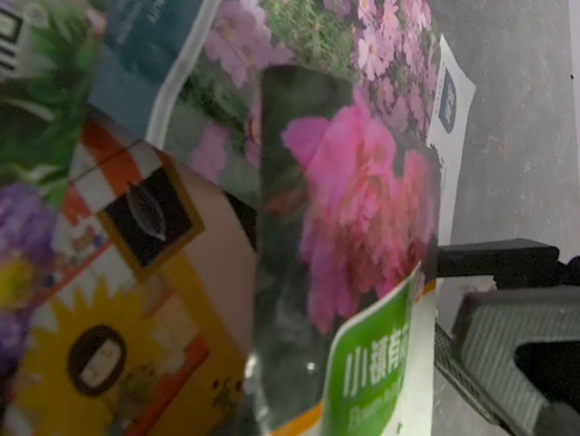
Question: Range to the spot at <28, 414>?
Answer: 8.6cm

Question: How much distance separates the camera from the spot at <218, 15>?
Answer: 11.3cm

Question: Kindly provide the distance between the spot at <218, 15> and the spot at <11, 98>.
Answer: 5.0cm

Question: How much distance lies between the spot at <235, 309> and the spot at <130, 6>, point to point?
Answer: 6.5cm

